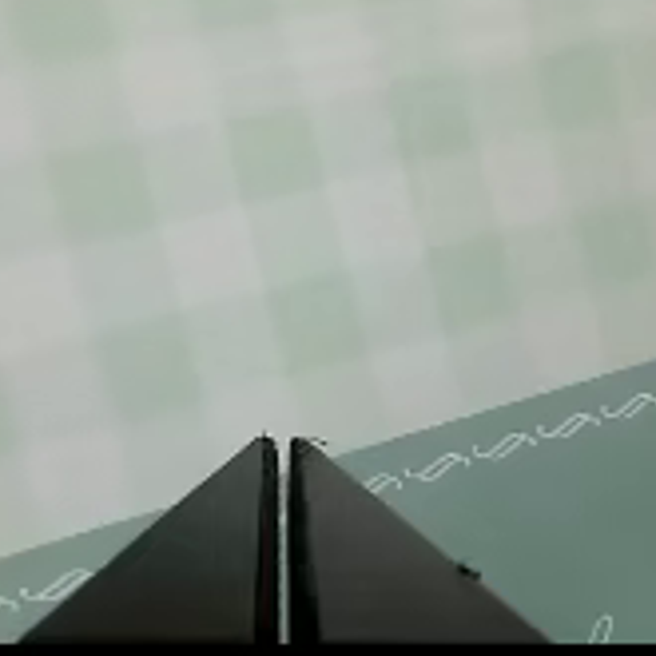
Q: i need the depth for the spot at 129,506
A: 0.405 metres
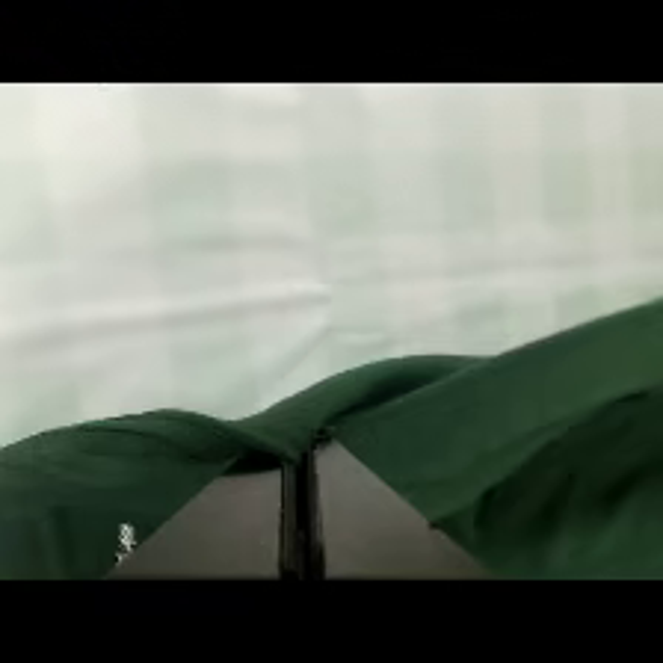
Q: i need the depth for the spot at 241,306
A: 0.322 metres
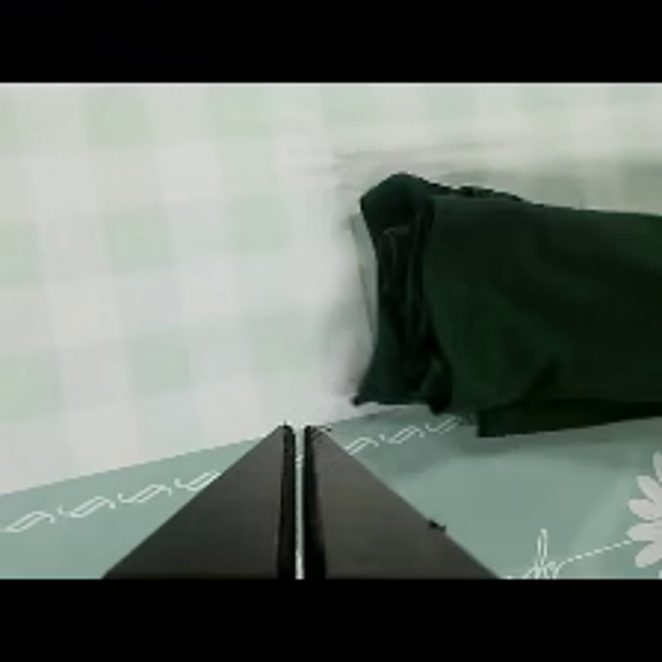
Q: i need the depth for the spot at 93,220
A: 0.437 metres
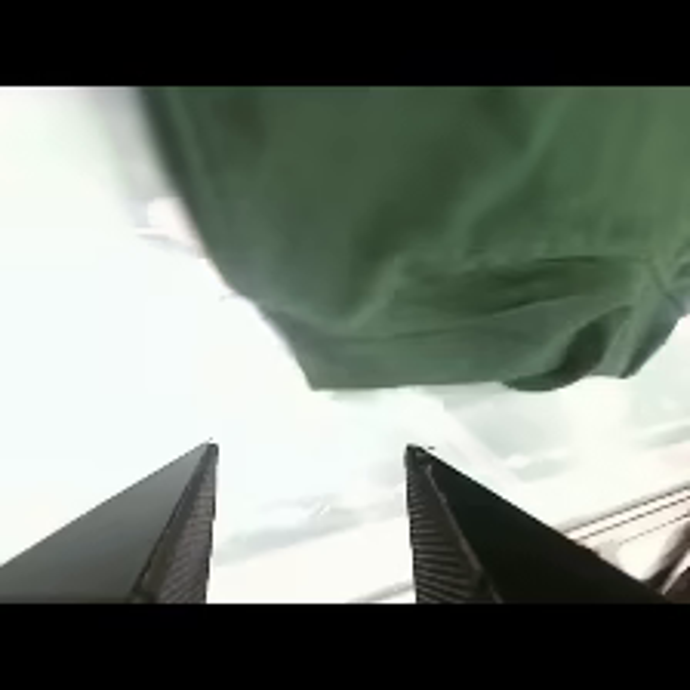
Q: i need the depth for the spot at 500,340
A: 0.299 metres
